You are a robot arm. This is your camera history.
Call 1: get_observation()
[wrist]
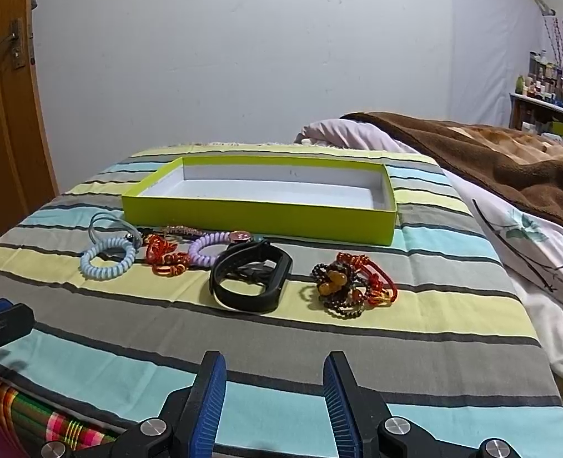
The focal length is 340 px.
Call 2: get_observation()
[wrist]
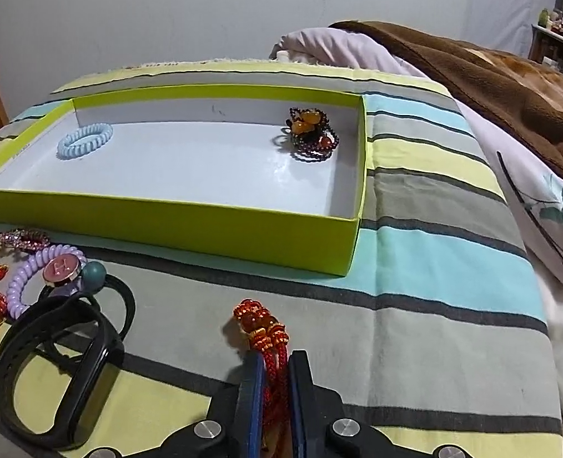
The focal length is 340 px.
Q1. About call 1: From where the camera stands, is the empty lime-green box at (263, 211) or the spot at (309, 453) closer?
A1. The spot at (309, 453)

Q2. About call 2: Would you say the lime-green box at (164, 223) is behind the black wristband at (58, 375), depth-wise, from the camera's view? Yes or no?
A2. Yes

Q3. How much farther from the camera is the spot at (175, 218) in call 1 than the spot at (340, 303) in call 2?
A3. 7.6 inches

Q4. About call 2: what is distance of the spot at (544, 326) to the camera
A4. About 5.1 inches

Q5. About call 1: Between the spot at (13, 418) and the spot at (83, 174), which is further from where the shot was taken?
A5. The spot at (83, 174)

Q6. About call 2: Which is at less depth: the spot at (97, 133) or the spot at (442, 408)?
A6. The spot at (442, 408)

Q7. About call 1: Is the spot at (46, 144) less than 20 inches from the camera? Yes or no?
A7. No

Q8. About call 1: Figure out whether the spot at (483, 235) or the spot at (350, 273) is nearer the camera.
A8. The spot at (350, 273)

